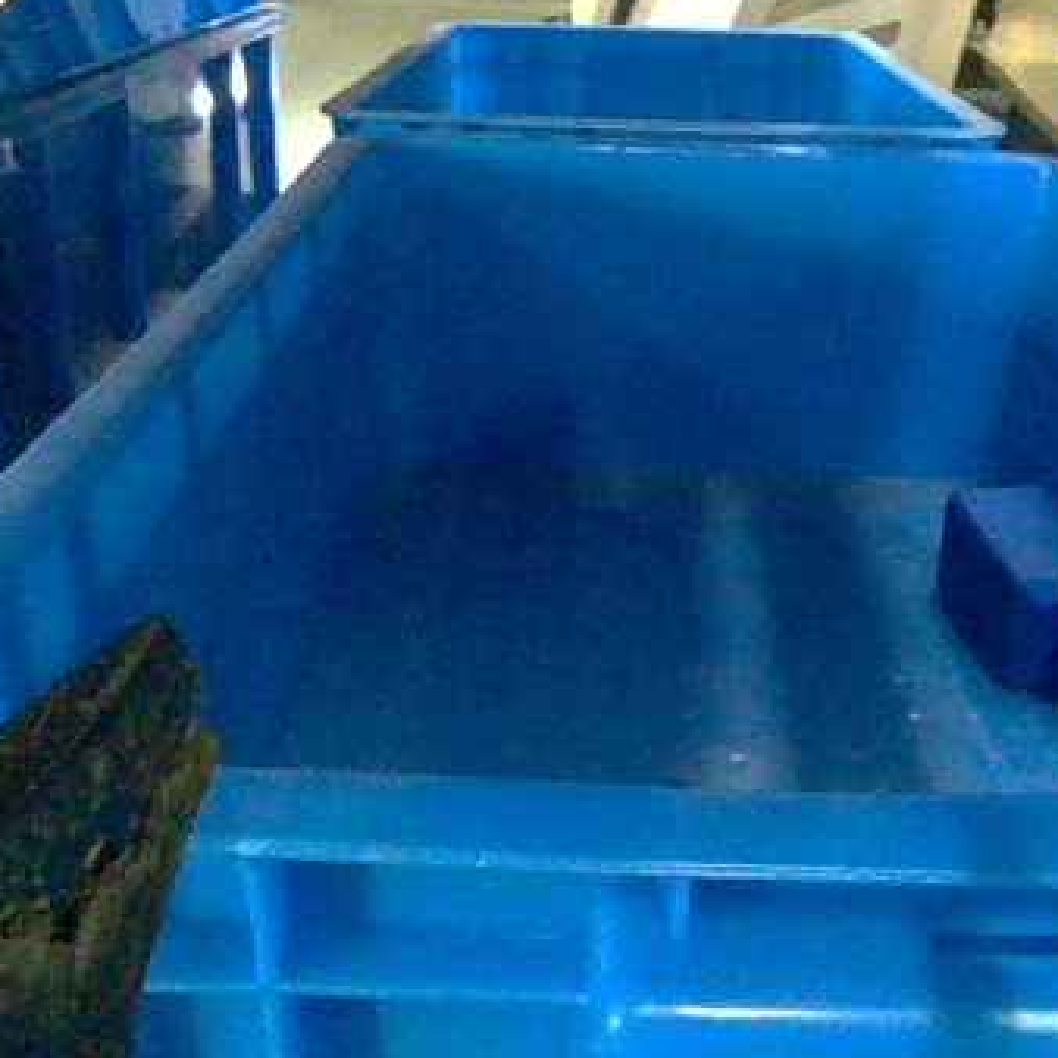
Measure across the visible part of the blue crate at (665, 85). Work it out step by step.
Actual size ≈ 31.9 cm
Edges: (368, 77), (953, 94)
Size in pixels = √((953 - 368)² + (94 - 77)²) = 585 px
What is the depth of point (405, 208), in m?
0.538
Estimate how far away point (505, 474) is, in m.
0.579
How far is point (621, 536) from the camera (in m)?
0.535
